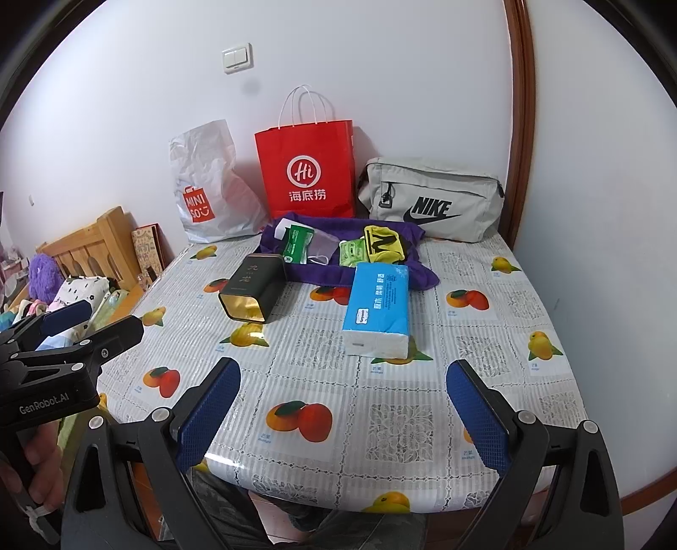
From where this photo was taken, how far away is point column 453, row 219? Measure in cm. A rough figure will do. 57cm.
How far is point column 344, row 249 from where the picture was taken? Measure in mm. 514mm.
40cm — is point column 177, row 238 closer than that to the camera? No.
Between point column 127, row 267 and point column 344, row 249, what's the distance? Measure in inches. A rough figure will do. 38in.
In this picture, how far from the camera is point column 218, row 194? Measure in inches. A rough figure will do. 22in.
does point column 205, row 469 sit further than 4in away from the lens Yes.
